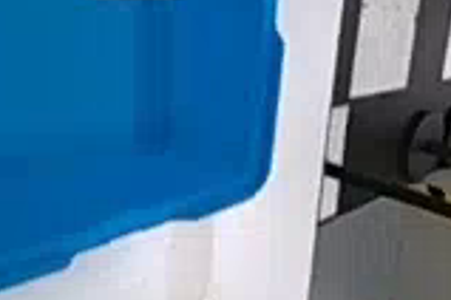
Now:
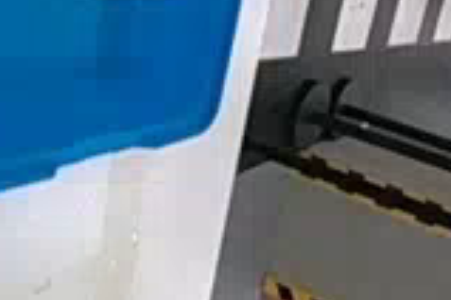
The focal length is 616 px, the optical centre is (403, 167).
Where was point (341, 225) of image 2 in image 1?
out of view
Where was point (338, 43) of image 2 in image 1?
[449, 70]
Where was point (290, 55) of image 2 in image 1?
[398, 87]
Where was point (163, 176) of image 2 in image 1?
[231, 239]
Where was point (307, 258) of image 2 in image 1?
[429, 291]
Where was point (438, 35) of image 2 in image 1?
out of view
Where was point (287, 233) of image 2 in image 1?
[408, 265]
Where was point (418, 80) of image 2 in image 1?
out of view
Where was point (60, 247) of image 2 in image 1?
out of view
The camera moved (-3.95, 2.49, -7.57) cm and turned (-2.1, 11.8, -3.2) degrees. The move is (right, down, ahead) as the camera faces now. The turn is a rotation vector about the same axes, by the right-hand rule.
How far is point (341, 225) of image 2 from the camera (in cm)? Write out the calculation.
In image 1: out of view, so can't triangulate
Depth by eye ≈ 276.7 cm
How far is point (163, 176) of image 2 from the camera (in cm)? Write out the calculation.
In image 1: (231, 239)
Lens distortion: small
Corrected for the turn = (231, 239) rotated by (2.1, -11.8, 3.2) degrees = (81, 207)
Shift in x = 81 − 163 = -82 px
Pixels from centre = 81 − 403 = -322 px
Depth = (focal length × move right − pixels from centre × move ahead) / shift = (616 × (-3.95) − (-322) × (-7.57)) / (-82) = (-2433.2 − 2437.54) / (-82) = -4870.74 / (-82) = 59.4 cm
